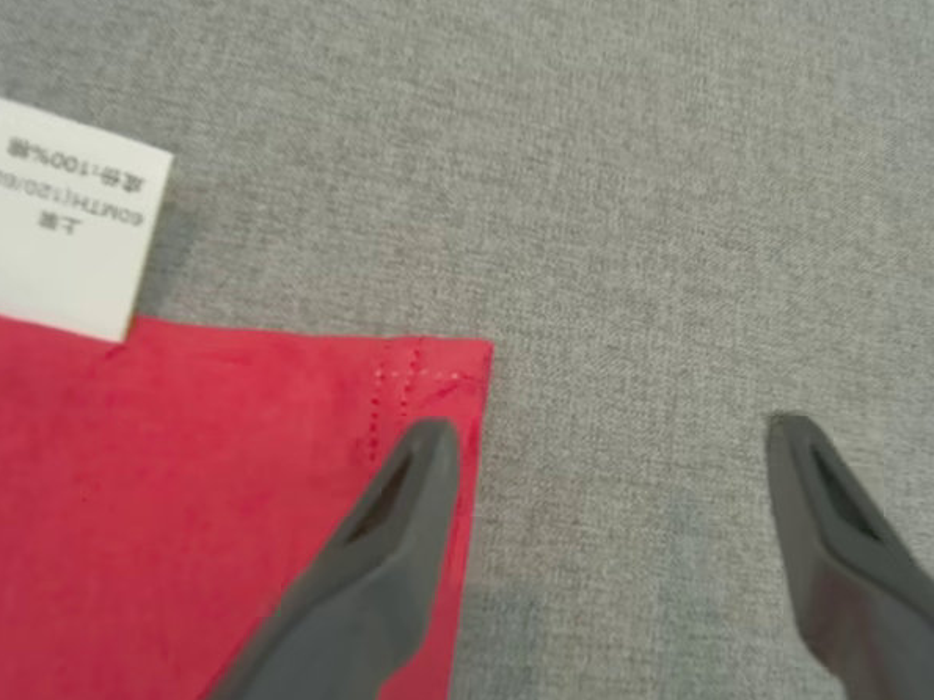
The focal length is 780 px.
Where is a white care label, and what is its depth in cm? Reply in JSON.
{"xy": [62, 184], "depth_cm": 11.6}
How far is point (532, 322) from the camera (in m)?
0.153
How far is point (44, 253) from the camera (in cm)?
11.7
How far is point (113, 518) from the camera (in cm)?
12.1
